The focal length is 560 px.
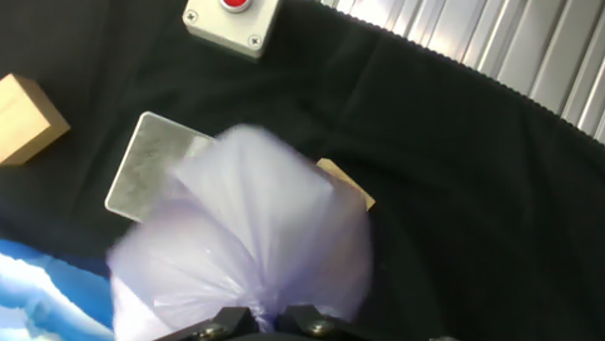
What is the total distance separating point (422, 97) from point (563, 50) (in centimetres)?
15.5

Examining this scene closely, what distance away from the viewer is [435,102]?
1.925ft

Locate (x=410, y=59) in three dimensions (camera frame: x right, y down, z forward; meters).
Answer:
(0.110, -0.114, 0.584)

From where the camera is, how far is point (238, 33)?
0.491 m

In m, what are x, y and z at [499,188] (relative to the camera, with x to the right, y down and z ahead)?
(0.201, 0.018, 0.592)

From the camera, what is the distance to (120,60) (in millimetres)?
560

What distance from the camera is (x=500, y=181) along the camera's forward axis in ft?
1.942

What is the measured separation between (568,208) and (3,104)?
1.837ft

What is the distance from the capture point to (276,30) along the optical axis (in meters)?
0.572

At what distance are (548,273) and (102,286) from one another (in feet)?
1.488

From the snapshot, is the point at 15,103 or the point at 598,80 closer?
the point at 15,103

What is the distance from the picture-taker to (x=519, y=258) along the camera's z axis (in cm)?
59.5

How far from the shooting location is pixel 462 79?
59.0 cm

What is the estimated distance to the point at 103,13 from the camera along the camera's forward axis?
0.558m

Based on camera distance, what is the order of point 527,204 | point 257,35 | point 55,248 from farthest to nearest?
point 527,204, point 55,248, point 257,35

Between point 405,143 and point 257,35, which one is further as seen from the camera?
point 405,143

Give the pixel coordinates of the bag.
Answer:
[243, 248]

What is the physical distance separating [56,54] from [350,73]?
0.296 meters
